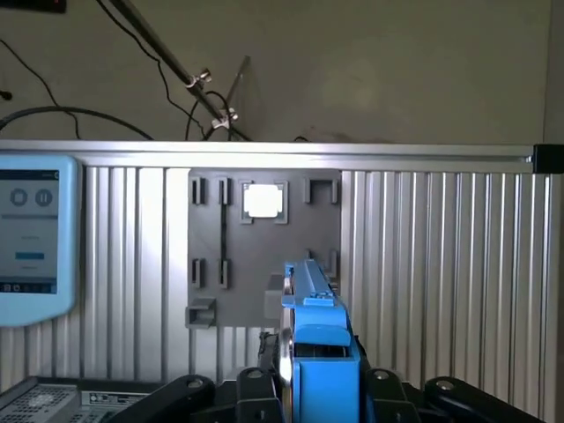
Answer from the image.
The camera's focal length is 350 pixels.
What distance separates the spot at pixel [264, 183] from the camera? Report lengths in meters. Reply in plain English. Looking through the camera, the spot at pixel [264, 183] is about 0.467 meters away.
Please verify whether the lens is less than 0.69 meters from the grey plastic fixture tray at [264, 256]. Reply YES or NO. YES
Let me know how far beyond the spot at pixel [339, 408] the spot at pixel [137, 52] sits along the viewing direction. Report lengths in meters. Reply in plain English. With the spot at pixel [339, 408] set to zero depth, the spot at pixel [137, 52] sits at 1.244 meters.
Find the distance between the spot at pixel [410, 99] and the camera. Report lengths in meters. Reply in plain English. The camera is separated from the spot at pixel [410, 99] by 1.297 meters.
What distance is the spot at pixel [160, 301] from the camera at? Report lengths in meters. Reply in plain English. The z-distance from the camera to the spot at pixel [160, 301] is 0.482 meters.
